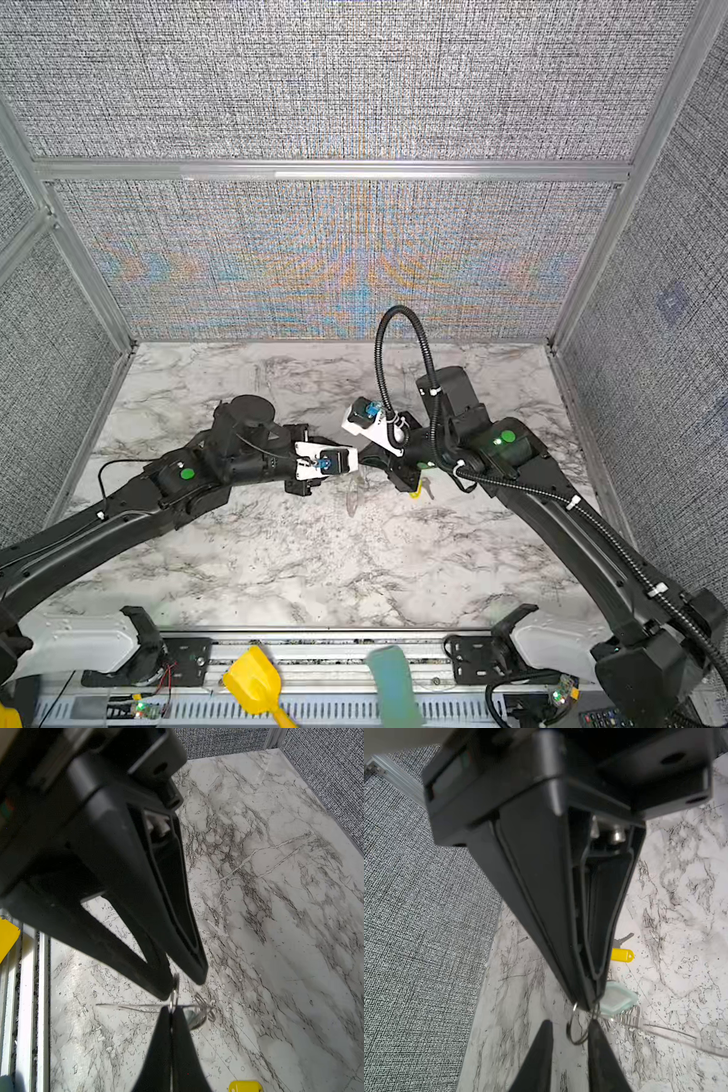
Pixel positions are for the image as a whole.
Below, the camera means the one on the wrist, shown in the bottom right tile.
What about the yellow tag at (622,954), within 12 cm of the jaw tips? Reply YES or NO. NO.
